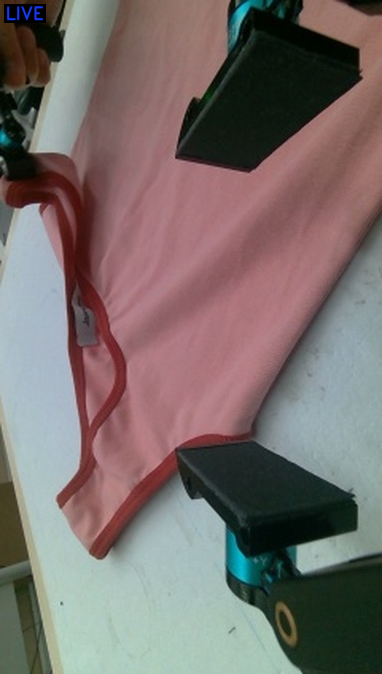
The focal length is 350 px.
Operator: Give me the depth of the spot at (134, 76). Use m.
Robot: 0.258
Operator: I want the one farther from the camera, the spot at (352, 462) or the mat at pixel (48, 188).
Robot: mat at pixel (48, 188)
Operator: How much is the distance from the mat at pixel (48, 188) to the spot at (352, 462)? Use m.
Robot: 0.284
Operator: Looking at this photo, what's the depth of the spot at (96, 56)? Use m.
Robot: 0.319
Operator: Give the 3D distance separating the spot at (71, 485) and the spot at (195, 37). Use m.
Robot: 0.303
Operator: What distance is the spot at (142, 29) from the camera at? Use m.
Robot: 0.254
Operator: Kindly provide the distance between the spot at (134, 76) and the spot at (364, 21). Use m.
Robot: 0.197
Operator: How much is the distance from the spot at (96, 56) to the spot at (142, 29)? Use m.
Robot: 0.090
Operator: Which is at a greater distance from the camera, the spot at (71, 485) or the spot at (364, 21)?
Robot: spot at (71, 485)
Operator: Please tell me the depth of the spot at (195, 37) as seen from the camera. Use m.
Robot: 0.207
